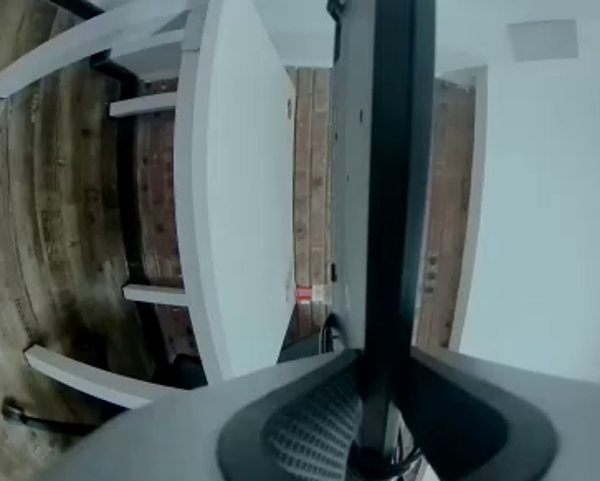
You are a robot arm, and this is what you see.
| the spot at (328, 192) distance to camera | 96.8 centimeters. |
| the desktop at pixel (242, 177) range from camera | 47.9 centimeters. |
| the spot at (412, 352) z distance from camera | 7.3 centimeters. |
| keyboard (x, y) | Not visible. |
